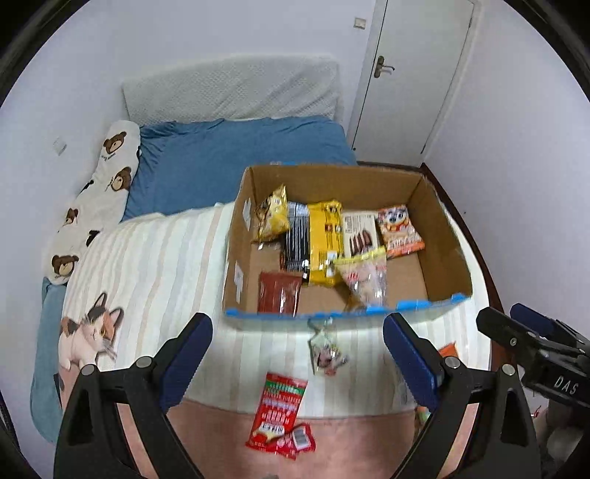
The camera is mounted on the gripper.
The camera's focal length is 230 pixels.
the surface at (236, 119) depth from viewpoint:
129.7 cm
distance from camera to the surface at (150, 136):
112.6 cm
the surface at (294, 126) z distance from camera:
125.9 cm
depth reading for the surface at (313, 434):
24.4 cm
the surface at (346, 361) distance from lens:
29.5 cm
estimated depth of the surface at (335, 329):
30.1 cm
